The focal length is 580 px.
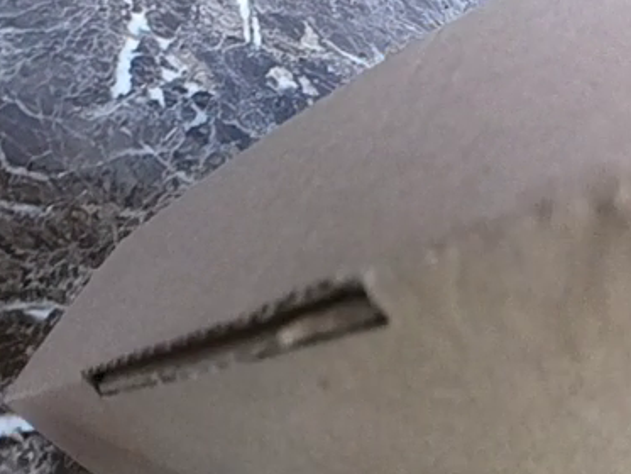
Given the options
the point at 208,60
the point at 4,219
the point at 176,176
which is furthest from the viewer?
the point at 208,60

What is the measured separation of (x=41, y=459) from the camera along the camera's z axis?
0.413 feet

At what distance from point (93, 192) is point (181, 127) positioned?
0.04 metres

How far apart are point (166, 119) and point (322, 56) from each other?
99mm

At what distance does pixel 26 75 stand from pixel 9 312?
0.07 m

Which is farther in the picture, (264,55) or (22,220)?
(264,55)

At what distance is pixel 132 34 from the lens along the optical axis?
0.614ft

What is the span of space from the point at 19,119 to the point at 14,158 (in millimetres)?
13

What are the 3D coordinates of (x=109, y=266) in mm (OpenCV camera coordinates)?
(-54, 7, 144)

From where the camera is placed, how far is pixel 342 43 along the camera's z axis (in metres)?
0.28

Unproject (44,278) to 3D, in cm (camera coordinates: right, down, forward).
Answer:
(-7.2, 1.0, 14.3)

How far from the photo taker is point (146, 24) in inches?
7.60

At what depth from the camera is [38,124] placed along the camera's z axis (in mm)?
154

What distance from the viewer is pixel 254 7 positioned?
237mm

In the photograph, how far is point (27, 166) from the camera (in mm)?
148

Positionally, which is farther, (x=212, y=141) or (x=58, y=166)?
(x=212, y=141)

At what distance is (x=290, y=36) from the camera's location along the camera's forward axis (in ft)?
0.81

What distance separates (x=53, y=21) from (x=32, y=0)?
0.40 inches

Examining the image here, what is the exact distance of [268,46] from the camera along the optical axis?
0.23 metres

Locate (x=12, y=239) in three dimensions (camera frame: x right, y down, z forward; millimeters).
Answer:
(-80, 0, 140)

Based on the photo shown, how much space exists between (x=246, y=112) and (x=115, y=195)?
0.07 meters

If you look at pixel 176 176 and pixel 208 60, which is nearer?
pixel 176 176

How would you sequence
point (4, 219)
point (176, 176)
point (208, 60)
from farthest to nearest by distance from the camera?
point (208, 60)
point (176, 176)
point (4, 219)
